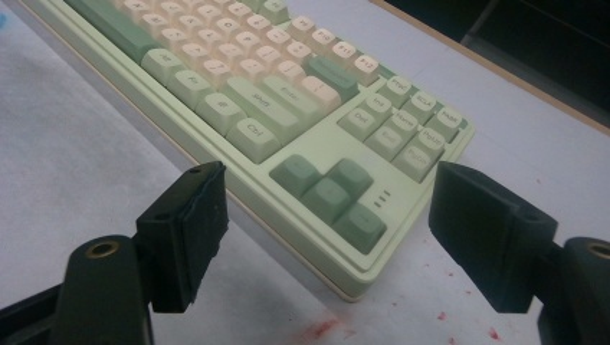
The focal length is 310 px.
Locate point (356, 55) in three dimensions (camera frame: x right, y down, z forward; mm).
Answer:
(38, -82, 215)

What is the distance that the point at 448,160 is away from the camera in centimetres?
18.1

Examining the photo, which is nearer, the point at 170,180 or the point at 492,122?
the point at 170,180

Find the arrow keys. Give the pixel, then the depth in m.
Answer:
(327, 193), 0.139 m

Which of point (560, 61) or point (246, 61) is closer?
point (246, 61)

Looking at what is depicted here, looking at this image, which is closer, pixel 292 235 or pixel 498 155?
pixel 292 235

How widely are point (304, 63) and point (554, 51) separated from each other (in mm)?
1528

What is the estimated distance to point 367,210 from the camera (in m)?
0.138

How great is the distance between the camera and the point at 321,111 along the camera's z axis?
0.178m

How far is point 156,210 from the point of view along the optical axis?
0.224 ft

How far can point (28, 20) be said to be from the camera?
20.2 cm

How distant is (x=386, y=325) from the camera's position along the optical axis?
138 millimetres

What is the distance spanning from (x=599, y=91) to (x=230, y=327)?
1.681 metres

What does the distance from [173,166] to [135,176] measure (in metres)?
0.018

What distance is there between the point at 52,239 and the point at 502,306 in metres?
0.156

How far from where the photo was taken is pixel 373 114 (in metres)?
0.185

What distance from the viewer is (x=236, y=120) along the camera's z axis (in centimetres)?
15.7

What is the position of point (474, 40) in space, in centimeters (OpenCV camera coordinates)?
(79.3, -60.6, 141.2)
